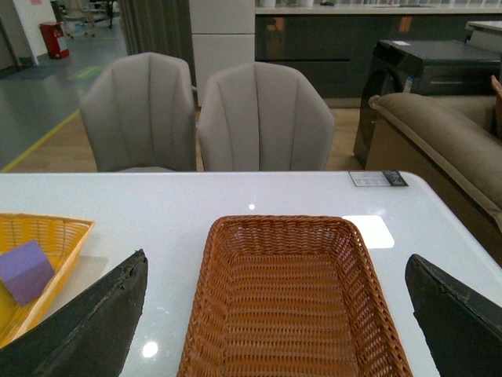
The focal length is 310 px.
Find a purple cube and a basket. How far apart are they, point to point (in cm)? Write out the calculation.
Purple cube: pixel (27, 271), depth ≈ 43.5 cm
Basket: pixel (290, 302), depth ≈ 47.6 cm
Gap in the image plane ≈ 38.0 cm
Depth gap = 47.6 − 43.5 = 4.1 cm
Distance = √(gap in the image plane² + depth gap²) = √(38.0² + 4.1²) = 38.2 cm
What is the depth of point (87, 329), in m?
0.068
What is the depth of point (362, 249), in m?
0.489
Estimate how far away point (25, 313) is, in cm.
44.4
